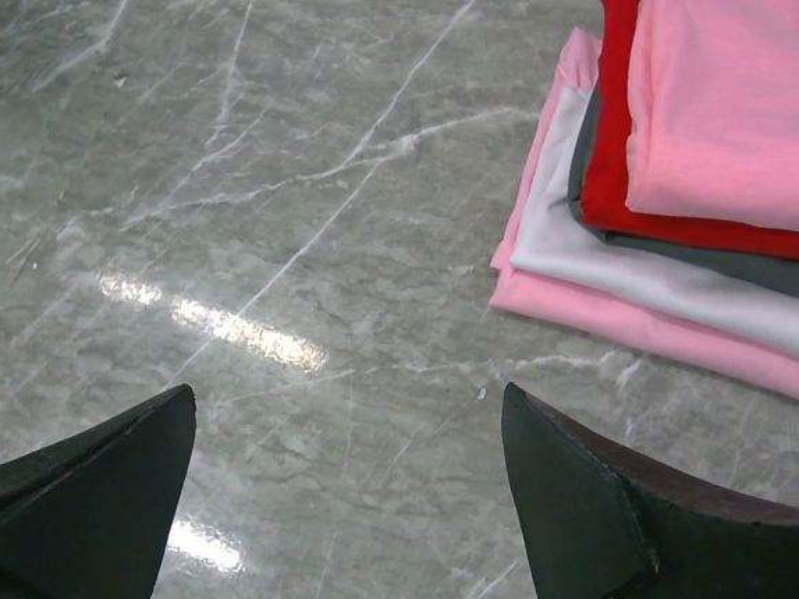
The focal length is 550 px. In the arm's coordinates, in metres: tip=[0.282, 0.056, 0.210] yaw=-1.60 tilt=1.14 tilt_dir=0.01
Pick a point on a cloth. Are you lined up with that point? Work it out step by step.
Cloth: at (528, 293)
Going straight down, the gripper lands at: (389, 443)
Error right in the picture ≈ 0.087 m
Error up in the picture ≈ 0.090 m
Picture right, in the arm's axes = (cos(yaw), sin(yaw)) = (cos(-1.60), sin(-1.60)) = (-0.029, -1.000)
Picture up, in the arm's axes = (-sin(yaw), cos(yaw)) = (1.000, -0.029)
Move = error right * picture right + error up * picture up = 0.087 * (-0.029, -1.000) + 0.090 * (1.000, -0.029) = (0.087, -0.090) m
New position = tip + move = (0.282, 0.056) + (0.087, -0.090) = (0.369, -0.034) m
Length of the move = sqrt(0.087^2 + (-0.090)^2) = 0.125 m
Lined up (within 0.02 m)? 0.125 >= 0.02, so no
